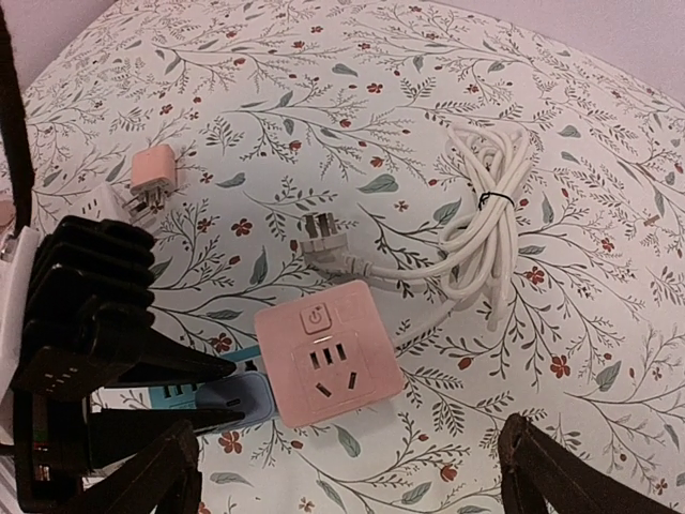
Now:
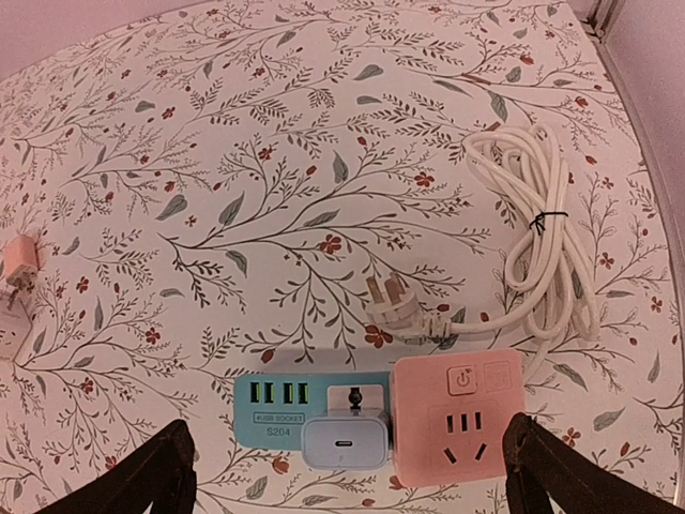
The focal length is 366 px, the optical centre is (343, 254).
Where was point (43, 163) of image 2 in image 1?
[198, 80]
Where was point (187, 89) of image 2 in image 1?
[396, 73]
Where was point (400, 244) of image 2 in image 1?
[586, 294]
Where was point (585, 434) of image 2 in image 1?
[669, 486]
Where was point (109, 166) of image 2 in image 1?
[297, 114]
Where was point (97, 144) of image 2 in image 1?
[281, 86]
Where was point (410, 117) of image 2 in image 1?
[600, 186]
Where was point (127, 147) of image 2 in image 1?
[323, 103]
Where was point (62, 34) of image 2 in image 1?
out of view
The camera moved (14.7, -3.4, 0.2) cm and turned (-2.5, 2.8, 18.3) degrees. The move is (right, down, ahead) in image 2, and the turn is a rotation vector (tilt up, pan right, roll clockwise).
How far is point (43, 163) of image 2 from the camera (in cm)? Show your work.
Same point in image 1: (198, 80)
Lens distortion: too large to triangulate
Depth ≈ 35.8 cm
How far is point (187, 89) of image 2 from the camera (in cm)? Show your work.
Same point in image 1: (396, 73)
Lens distortion: too large to triangulate
Depth ≈ 35.5 cm
